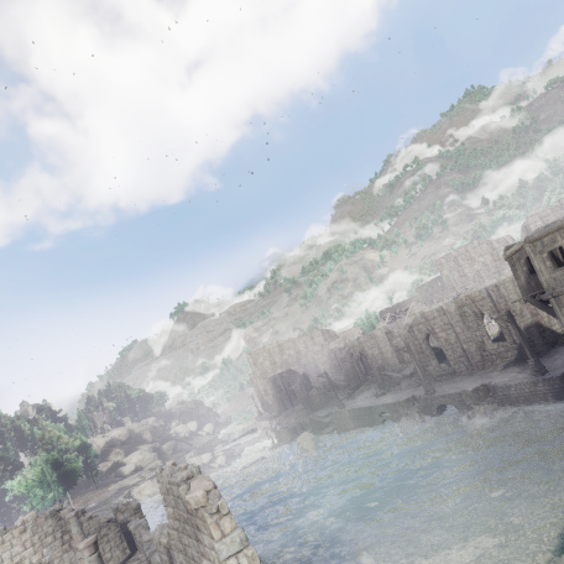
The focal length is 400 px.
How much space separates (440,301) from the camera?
5679 cm

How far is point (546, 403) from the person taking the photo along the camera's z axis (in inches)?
993

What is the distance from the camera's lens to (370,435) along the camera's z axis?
36483 millimetres

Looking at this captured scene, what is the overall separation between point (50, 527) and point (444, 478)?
73.8 ft

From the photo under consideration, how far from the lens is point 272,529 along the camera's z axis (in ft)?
86.0

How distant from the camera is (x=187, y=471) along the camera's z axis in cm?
1125

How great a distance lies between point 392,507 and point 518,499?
7081mm

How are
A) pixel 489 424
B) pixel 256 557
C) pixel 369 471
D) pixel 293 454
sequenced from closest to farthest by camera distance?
pixel 256 557
pixel 489 424
pixel 369 471
pixel 293 454

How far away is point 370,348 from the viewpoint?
206 feet

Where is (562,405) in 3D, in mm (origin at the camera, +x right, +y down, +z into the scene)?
(17468, 7770, 24019)

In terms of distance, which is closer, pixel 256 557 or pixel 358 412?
pixel 256 557

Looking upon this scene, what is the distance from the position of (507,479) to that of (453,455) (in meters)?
5.39

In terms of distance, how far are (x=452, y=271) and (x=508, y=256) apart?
125ft

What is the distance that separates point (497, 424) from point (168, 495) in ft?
74.7

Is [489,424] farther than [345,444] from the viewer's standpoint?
No

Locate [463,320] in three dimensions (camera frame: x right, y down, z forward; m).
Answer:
(16.43, 3.69, 35.38)

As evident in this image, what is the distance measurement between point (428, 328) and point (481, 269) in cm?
2070

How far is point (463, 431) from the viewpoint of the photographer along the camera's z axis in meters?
27.8

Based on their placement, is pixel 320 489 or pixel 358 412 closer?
pixel 320 489

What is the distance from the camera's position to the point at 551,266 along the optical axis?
18.6 metres

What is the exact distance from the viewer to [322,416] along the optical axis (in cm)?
5085

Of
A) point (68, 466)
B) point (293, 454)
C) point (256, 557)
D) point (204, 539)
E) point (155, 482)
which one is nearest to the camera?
point (256, 557)

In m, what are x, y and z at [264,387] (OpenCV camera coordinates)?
(-3.50, 21.60, 78.61)
